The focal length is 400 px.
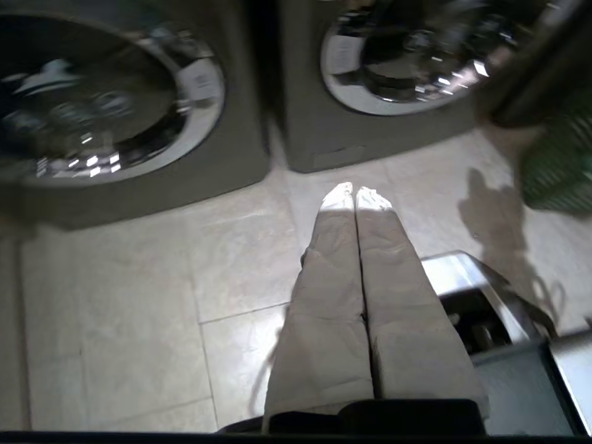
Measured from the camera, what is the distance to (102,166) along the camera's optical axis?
0.873 metres

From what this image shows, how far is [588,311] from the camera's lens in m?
1.171

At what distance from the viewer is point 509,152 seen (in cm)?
132.6

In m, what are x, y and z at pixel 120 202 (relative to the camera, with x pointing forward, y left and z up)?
(1.118, 0.475, 0.053)

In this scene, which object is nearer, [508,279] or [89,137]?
[89,137]

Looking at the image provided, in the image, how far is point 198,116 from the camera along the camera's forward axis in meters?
0.826

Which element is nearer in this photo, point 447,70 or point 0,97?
point 0,97

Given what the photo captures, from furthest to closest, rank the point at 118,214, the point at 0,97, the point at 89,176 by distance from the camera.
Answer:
1. the point at 118,214
2. the point at 89,176
3. the point at 0,97

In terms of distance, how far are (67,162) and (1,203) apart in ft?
0.993

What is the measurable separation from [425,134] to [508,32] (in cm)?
41.0

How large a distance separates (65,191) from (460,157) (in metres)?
1.155

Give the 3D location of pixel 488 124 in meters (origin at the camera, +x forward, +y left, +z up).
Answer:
(1.353, -0.663, 0.335)

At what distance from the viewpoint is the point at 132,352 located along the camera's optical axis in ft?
3.789

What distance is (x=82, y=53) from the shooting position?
2.024ft

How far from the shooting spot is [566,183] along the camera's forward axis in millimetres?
1038

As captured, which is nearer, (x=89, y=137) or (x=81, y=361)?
(x=89, y=137)

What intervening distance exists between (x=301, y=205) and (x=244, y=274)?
277mm

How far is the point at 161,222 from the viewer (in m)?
1.257

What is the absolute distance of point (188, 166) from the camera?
1.017 metres

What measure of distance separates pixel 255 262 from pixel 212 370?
328 millimetres

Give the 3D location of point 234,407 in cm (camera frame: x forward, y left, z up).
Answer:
(111.4, 16.9, -51.2)

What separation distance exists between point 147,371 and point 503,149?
131.6cm

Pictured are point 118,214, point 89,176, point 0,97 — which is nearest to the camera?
point 0,97
